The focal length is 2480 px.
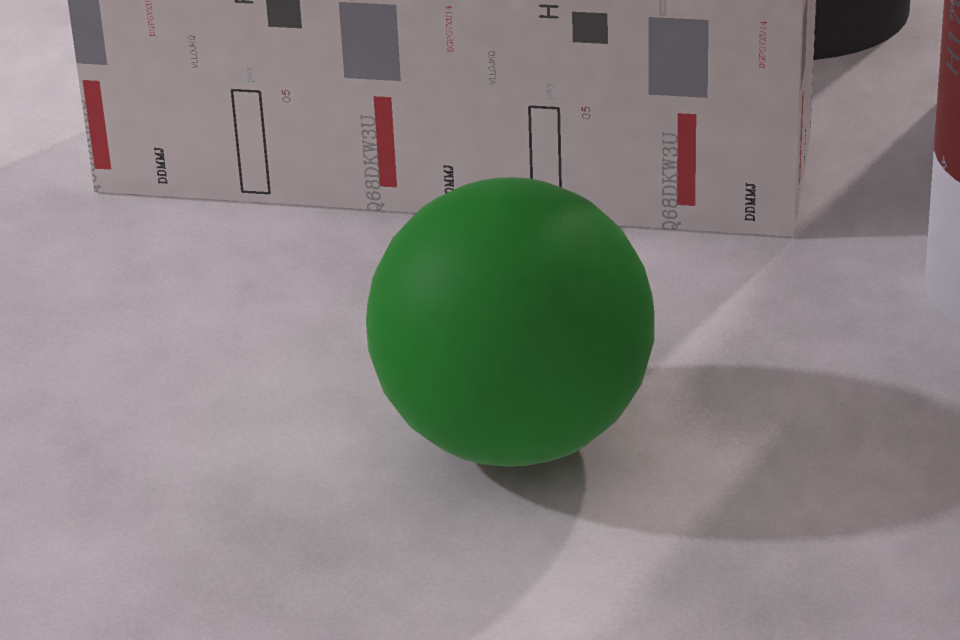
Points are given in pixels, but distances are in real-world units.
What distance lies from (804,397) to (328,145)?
156mm

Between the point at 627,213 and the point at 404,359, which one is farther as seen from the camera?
the point at 627,213

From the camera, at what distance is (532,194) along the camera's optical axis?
556 mm

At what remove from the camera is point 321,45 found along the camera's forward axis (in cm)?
65.9

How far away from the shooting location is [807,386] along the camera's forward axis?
0.605 m

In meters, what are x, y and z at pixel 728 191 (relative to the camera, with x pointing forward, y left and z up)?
(0.660, -0.066, 0.034)

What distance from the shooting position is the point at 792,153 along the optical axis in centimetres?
65.0

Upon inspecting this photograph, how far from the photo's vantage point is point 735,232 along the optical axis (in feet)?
2.186

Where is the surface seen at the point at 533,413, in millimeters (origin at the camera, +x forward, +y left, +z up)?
(546, -12, -21)

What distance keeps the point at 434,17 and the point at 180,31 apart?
0.231 feet

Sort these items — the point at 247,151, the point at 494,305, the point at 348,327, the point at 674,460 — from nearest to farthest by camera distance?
the point at 494,305 < the point at 674,460 < the point at 348,327 < the point at 247,151

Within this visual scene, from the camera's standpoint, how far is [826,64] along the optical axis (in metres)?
0.749

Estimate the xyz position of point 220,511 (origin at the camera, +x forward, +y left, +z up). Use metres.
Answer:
(0.571, 0.060, -0.044)

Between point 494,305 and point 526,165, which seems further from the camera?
point 526,165

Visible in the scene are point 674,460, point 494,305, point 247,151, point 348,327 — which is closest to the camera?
point 494,305

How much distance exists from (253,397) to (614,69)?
0.424ft

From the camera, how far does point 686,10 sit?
63.4cm

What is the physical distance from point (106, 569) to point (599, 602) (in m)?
0.111

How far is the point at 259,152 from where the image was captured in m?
0.681

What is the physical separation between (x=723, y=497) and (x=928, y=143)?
0.179 meters

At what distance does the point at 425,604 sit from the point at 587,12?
0.177m

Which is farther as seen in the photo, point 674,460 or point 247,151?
point 247,151

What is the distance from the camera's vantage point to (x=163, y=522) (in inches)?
22.38
